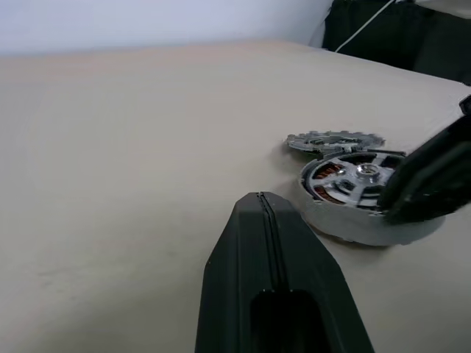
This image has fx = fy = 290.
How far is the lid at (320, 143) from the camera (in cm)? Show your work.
True size ≈ 8.7 cm
Endpoints: (286, 143), (383, 143)
Apparent size = 383 - 286 = 97 px
Distance = focal length · true size / apparent size = 290 · 8.7 / 97 = 26.0 cm
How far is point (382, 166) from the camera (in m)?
0.216
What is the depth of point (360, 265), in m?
0.170
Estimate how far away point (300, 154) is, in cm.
27.7
